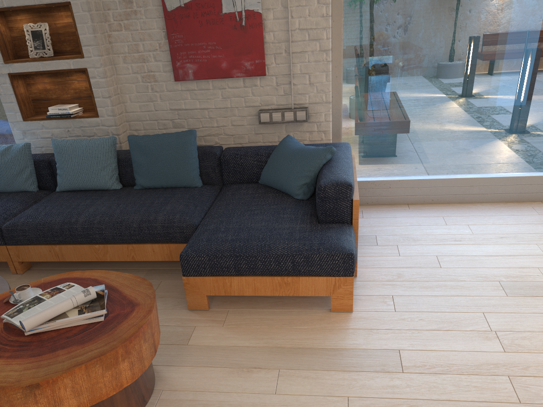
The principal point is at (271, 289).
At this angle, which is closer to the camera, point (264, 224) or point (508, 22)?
point (264, 224)

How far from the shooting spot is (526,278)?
9.47ft

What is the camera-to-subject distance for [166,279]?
320cm

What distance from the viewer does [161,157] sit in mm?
3470

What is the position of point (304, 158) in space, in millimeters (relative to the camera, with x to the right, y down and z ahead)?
(227, -897, 3165)

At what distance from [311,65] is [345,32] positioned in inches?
13.5

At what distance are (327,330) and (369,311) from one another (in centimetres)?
31

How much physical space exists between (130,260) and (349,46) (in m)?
2.33

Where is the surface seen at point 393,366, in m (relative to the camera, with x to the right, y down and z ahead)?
(0.60, 0.38, 2.27)

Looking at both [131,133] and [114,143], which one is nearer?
[114,143]

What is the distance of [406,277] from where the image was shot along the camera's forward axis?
2.99 m

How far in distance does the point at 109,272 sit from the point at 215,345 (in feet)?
2.22

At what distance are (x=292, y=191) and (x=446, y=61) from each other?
164cm

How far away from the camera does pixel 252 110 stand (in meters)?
3.80

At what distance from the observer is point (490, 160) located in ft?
12.7

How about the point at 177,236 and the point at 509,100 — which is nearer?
the point at 177,236

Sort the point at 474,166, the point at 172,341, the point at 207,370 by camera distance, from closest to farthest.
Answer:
the point at 207,370 → the point at 172,341 → the point at 474,166

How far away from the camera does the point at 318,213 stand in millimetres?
2878

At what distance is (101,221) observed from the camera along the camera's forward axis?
315 centimetres

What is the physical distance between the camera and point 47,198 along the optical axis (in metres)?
3.58

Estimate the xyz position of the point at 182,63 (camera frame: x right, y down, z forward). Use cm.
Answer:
(-70, -178, 365)

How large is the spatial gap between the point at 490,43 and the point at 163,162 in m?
2.59

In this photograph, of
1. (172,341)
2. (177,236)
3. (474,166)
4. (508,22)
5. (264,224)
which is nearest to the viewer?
(172,341)
